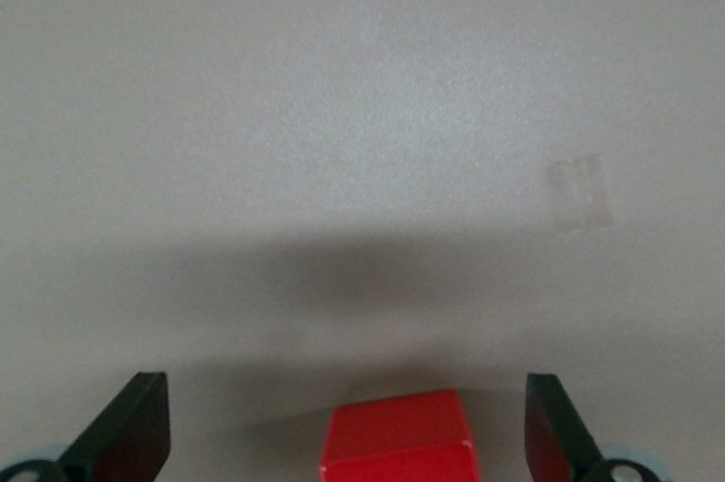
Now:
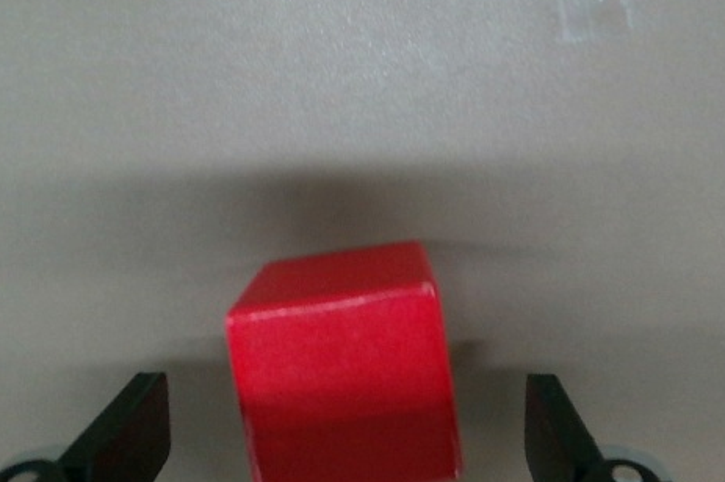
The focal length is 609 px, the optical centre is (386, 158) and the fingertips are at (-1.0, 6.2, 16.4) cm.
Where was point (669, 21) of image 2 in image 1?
[643, 217]
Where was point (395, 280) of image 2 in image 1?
[441, 434]
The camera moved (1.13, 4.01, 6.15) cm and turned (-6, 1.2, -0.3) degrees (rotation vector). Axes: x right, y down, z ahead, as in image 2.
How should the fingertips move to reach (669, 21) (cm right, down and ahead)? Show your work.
Same point in image 1: (643, 217)
Lens distortion: small
Without the rotation = (643, 217) rotated by (6, -1.2, 0.3) degrees = (627, 154)
Disparity in y = 154 - 21 = 133 px
Pixels from centre = 154 - 158 = -4 px
Depth = (focal length * move down - pixels from centre * move ahead) / disparity = (609 * 4.01 - (-4) * 6.15) / 133 = (2442.09 - (-24.6)) / 133 = 2466.69 / 133 = 18.5 cm
Right of the camera = (x - centre x) * depth / focal length = (669 - 386) * 18.5 / 609 = 8.6 cm
Down from the camera = (y - centre y) * depth / focal length = (21 - 158) * 18.5 / 609 = -4.2 cm
From the fingertips = (right, down, depth) - fingertips = (8.6, -4.2, 18.5) - (-1.0, 6.2, 16.4) = (9.6, -10.4, 2.1) cm
Would closing now pinch that exact spot? no
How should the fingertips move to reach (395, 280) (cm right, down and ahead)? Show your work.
Same point in image 1: (441, 434)
Lens distortion: small
Without the rotation = (441, 434) rotated by (6, -1.2, 0.3) degrees = (425, 360)
Disparity in y = 360 - 280 = 80 px
Pixels from centre = 360 - 158 = 202 px
Depth = (focal length * move down - pixels from centre * move ahead) / disparity = (609 * 4.01 - 202 * 6.15) / 80 = (2442.09 - 1242.3) / 80 = 1199.79 / 80 = 15.0 cm
Right of the camera = (x - centre x) * depth / focal length = (395 - 386) * 15.0 / 609 = 0.2 cm
Down from the camera = (y - centre y) * depth / focal length = (280 - 158) * 15.0 / 609 = 3.0 cm
From the fingertips = (right, down, depth) - fingertips = (0.2, 3.0, 15.0) - (-1.0, 6.2, 16.4) = (1.2, -3.2, -1.4) cm
Would closing now pinch that exact spot? no
